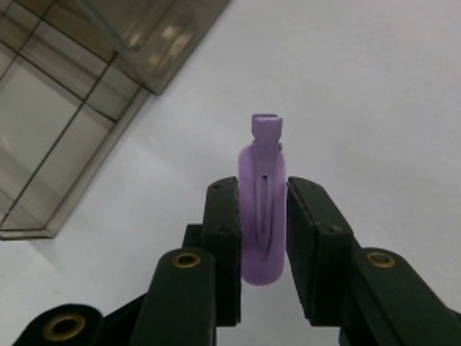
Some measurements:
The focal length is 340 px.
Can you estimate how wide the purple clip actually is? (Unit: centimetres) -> 1.2 cm
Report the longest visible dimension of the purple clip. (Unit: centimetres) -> 4.4 cm
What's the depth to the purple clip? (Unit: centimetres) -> 8.8 cm
